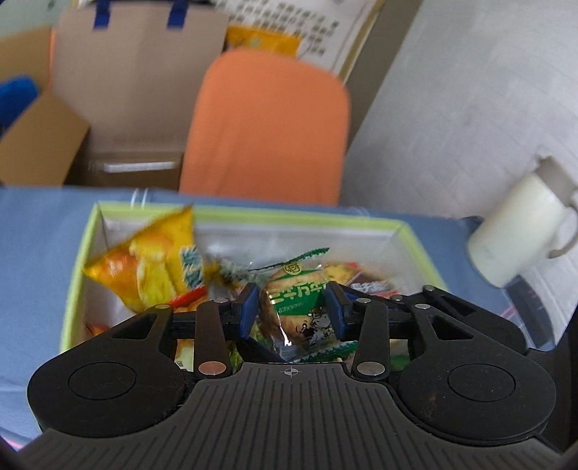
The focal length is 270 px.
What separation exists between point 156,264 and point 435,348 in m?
0.13

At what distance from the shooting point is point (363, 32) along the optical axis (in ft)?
2.37

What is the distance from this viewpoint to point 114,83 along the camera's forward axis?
1.444 feet

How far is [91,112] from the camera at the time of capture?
453mm

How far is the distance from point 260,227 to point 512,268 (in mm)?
470

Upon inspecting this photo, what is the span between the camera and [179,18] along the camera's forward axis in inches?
16.14

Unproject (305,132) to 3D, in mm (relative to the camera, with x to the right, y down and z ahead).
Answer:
(23, -210, 572)

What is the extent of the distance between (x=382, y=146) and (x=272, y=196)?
0.50m

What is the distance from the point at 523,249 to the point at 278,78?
1.909 feet

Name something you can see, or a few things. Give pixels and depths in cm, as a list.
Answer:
- yellow-orange packet [147,264]: 12.4 cm

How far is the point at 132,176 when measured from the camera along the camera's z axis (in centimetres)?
57.8

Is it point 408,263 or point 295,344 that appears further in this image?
point 408,263

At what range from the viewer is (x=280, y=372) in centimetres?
6.0

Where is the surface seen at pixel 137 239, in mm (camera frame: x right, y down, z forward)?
(-84, 7, 127)

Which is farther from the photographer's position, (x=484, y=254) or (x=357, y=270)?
(x=484, y=254)

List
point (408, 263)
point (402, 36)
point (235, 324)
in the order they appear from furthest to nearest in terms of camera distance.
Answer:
point (402, 36)
point (408, 263)
point (235, 324)

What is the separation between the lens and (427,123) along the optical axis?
697 mm

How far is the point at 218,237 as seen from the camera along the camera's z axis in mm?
206
